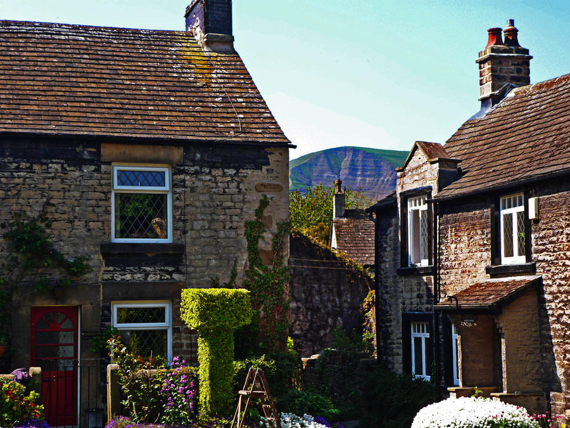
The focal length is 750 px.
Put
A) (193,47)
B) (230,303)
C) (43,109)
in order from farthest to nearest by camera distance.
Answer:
(193,47)
(43,109)
(230,303)

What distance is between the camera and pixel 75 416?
14.5 metres

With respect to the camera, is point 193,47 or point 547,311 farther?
point 193,47

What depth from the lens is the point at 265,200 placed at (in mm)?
15836

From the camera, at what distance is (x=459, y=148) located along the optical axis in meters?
18.3

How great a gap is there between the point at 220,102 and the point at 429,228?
5533 millimetres

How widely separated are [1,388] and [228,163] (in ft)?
20.6

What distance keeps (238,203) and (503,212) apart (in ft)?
17.7

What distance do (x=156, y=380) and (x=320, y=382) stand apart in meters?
6.84

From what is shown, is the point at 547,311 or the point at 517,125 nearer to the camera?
the point at 547,311

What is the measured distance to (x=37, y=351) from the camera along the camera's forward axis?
14570 mm

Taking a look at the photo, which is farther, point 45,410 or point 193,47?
point 193,47

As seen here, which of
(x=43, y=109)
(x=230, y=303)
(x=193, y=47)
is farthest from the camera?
(x=193, y=47)

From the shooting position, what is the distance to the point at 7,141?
1462cm

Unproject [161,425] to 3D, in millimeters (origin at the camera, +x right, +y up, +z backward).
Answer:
(-2064, -3526, -12531)

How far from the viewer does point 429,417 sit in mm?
12352

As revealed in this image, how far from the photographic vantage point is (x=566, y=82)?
1634cm

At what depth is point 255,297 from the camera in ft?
50.9

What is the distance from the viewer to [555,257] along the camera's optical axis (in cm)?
1356

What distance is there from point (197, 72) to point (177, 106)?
1.46m

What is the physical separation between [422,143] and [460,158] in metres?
1.07

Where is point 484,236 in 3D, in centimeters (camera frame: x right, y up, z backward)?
(409, -47, -1542)

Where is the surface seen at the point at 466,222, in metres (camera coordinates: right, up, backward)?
(3.87, -0.18, -16.03)
